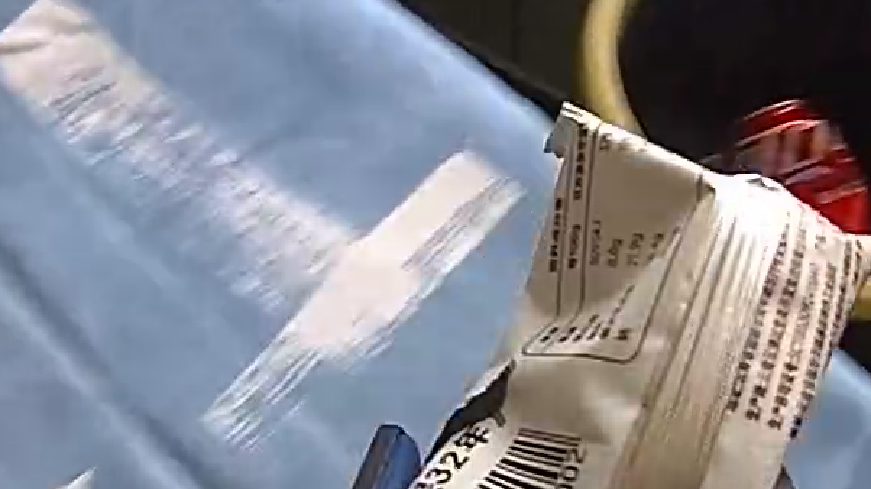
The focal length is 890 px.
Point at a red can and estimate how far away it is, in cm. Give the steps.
Position in the image: (790, 143)
Endpoints: (743, 120), (868, 192)
Size in pixels = sqrt((868 - 743)**2 + (192 - 120)**2) = 144 px
Real size ~ 7.7 cm
Depth = focal length * real size / size in pixels = 890 * 7.7 / 144 = 47.6 cm
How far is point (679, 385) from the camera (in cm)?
10.3
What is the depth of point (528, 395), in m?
0.111
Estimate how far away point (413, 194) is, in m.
0.279
